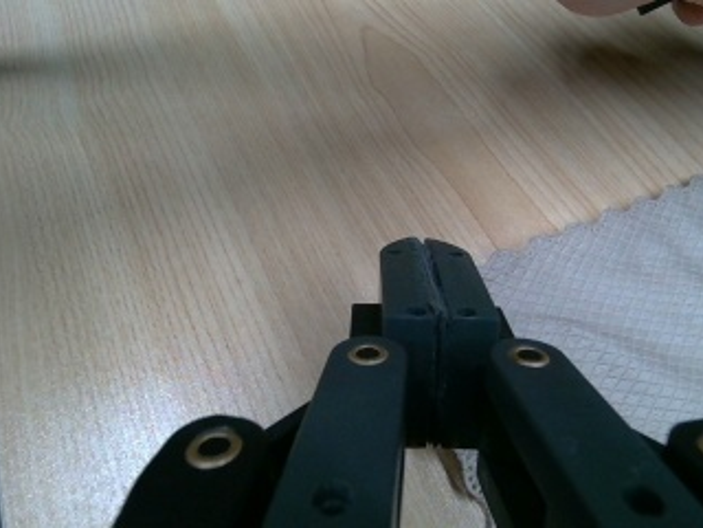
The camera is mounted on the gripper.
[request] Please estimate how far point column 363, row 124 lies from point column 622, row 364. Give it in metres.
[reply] Taking depth into account, point column 363, row 124 and point column 622, row 364 are 0.105m apart.
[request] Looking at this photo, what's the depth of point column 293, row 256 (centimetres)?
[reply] The depth of point column 293, row 256 is 13.2cm.
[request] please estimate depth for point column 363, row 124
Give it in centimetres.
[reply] Relative to the camera, point column 363, row 124 sits at a depth of 15.7cm.
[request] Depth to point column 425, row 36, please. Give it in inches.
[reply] Point column 425, row 36 lies at roughly 7.2in from the camera.
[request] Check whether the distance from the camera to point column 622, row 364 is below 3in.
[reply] no
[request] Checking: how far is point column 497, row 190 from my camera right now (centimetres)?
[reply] The distance from the camera to point column 497, row 190 is 14.6cm.
